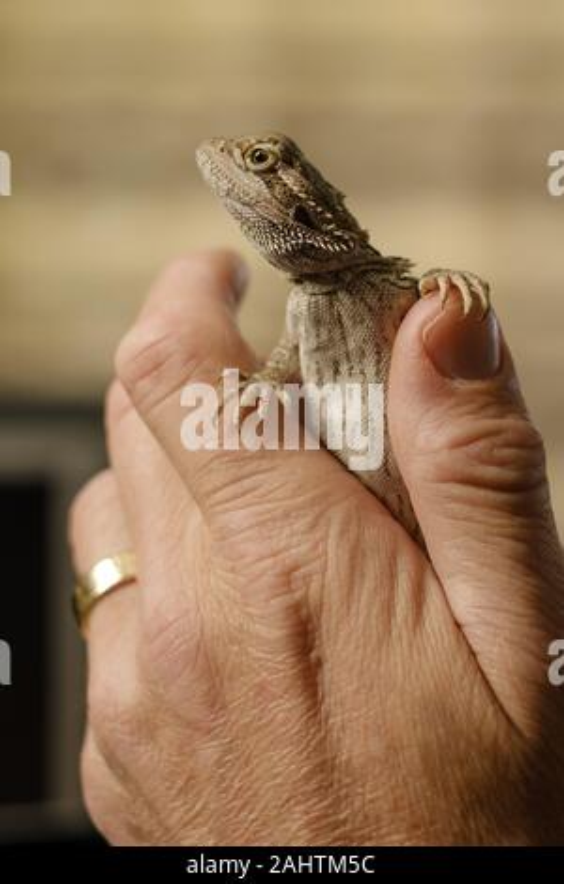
Input: How far from the camera would you say the gold ring is?
Output: 36.7 centimetres.
